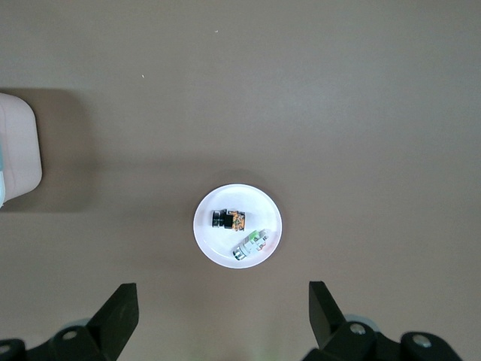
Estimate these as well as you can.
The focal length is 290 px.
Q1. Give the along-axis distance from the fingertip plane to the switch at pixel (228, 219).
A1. 42.8 centimetres

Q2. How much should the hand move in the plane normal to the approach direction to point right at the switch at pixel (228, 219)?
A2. left by 1.4 centimetres / down by 6.7 centimetres

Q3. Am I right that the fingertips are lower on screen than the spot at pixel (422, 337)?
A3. no

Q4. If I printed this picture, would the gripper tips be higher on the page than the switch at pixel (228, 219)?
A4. no

